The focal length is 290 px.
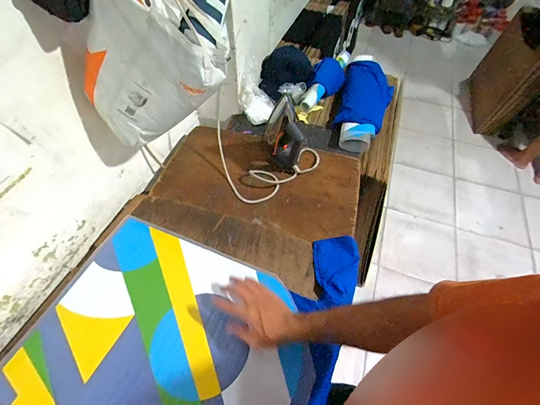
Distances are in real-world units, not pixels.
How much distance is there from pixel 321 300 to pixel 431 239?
1261mm

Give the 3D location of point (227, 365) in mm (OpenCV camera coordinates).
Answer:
(-81, 312, 552)

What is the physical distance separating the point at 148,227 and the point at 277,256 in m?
0.341

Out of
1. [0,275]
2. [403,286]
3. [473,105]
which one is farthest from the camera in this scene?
[473,105]

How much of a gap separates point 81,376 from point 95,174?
16.90 inches

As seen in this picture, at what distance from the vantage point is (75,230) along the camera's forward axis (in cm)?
69.2

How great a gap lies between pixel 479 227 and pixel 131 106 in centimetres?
190.2

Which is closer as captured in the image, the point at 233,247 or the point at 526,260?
the point at 233,247

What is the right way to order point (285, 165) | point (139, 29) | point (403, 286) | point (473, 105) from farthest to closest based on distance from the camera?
point (473, 105)
point (403, 286)
point (285, 165)
point (139, 29)

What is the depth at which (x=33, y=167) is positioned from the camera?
0.544m

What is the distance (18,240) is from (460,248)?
189.4cm

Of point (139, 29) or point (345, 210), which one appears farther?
point (345, 210)

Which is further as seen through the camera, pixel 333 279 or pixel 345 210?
pixel 345 210

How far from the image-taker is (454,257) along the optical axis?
1593 mm

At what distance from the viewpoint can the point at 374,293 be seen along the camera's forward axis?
1545 mm

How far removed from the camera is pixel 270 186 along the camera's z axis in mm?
810

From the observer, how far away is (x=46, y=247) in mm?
625

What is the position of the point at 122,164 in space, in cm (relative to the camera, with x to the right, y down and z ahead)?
(-40.8, -10.6, 79.5)

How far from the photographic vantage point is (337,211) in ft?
2.574

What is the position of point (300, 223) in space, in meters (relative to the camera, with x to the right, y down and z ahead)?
(0.080, 0.056, 0.763)

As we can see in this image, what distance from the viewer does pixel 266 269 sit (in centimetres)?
67.8

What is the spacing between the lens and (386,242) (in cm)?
157.0

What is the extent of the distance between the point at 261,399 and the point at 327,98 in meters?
0.963
